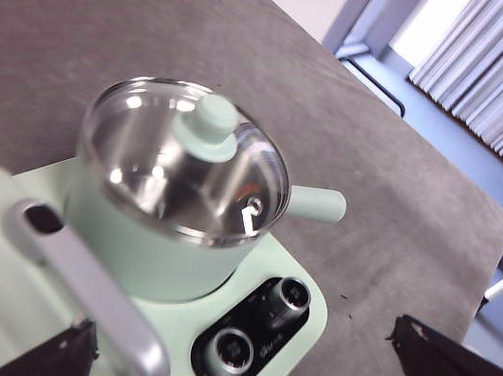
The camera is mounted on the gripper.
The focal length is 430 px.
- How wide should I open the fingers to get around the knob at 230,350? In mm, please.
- I'd say 38 mm.
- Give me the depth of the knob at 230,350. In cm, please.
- That's 31.6 cm.
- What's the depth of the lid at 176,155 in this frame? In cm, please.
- About 29.9 cm.
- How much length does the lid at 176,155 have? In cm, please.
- That's around 15.1 cm.
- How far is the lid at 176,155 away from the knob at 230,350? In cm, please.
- Roughly 14.6 cm.
